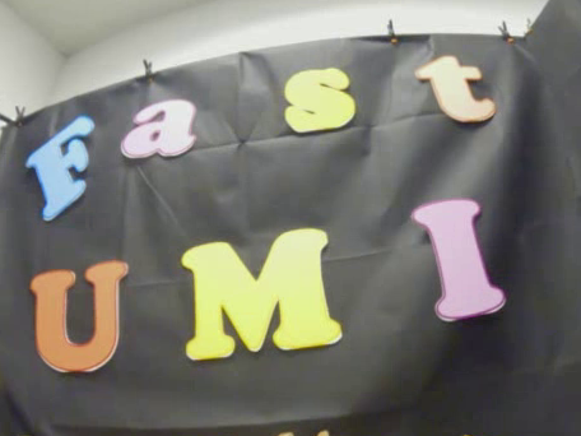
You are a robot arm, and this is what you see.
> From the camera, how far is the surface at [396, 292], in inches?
34.1 in
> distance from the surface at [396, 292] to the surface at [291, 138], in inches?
21.5 in
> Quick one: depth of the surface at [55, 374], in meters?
0.846 m
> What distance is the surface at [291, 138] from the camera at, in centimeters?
110.6 cm
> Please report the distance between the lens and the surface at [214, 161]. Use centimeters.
109.7 cm
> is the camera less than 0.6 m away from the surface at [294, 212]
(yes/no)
no
